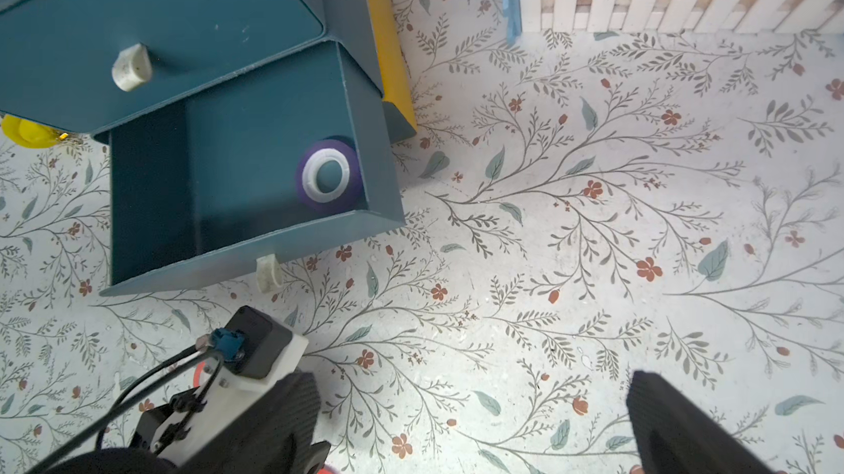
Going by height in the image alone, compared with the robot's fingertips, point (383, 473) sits lower.
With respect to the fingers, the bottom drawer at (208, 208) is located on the left.
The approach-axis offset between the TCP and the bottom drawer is 7.4 in.
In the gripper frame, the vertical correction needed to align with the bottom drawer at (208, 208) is 1.8 in down.
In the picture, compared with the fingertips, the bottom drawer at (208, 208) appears higher.
